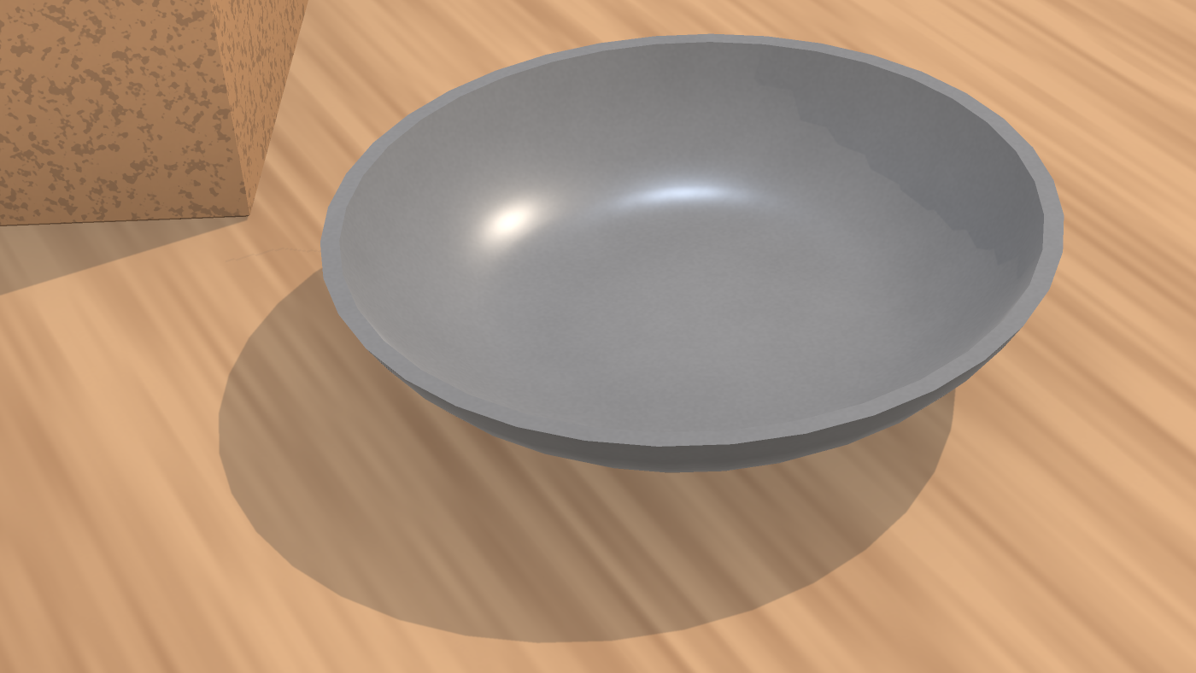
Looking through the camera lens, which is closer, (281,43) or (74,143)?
(74,143)

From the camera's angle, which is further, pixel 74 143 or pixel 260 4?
pixel 260 4

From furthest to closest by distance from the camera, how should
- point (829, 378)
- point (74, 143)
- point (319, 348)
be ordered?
point (74, 143) > point (319, 348) > point (829, 378)

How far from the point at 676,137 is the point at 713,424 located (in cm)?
7.2

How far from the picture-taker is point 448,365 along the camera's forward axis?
32.4 centimetres

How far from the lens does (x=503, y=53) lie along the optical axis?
0.42m

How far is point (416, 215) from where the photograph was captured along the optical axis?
0.35m

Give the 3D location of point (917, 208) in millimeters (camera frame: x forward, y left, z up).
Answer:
(350, -54, 21)

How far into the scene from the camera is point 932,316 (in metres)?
0.33

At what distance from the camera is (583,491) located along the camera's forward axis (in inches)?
12.31

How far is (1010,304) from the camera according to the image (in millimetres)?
311

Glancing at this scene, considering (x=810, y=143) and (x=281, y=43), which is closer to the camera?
(x=810, y=143)

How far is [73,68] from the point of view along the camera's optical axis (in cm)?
36.1

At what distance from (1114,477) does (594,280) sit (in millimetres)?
93

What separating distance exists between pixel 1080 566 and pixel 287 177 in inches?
6.71

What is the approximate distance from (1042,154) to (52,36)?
178mm

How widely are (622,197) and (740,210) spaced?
21 millimetres

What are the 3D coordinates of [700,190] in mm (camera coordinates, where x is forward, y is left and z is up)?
(367, -18, 26)

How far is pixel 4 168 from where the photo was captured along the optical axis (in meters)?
0.37

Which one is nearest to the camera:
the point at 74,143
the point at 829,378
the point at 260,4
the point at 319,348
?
the point at 829,378

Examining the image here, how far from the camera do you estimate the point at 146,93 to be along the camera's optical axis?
1.192 ft

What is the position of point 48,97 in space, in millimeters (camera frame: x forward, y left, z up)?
(364, 96, 42)

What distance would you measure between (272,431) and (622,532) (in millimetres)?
61
